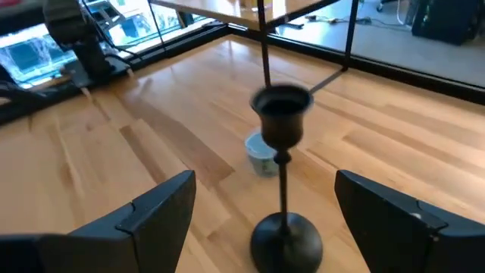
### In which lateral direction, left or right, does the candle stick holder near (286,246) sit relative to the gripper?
That's right.

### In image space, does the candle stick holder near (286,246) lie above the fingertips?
No.

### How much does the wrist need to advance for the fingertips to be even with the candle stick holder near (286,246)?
I'd say 7.3 centimetres.

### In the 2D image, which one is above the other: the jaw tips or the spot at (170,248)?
In the 2D image, the jaw tips are above the spot at (170,248).

